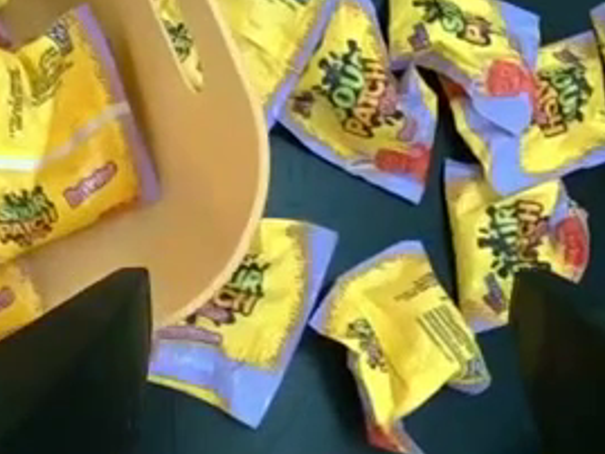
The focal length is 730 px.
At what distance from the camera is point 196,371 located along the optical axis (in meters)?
0.28

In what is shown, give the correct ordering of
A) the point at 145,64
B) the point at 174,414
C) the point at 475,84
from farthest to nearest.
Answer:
the point at 475,84
the point at 174,414
the point at 145,64

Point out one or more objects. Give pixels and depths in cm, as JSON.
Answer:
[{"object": "yellow bin", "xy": [205, 61], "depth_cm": 20.4}]

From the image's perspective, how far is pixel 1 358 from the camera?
7.4 cm

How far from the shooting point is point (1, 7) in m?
0.26

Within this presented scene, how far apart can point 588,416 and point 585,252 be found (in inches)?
9.26

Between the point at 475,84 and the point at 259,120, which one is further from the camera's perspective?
the point at 475,84

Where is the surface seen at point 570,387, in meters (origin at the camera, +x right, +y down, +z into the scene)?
(0.032, 0.019, 0.091)

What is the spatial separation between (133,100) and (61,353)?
0.22 m

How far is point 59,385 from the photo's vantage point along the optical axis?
0.234 ft

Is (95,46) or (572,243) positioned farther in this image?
(572,243)

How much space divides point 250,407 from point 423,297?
0.271 feet

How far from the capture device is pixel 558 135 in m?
0.33

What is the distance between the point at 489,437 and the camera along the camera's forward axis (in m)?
0.31

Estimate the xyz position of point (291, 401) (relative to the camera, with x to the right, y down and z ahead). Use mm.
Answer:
(-5, 69, 297)

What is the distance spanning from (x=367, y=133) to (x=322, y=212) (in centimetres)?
3.8

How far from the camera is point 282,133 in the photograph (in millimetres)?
314

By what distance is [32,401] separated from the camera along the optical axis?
66 millimetres
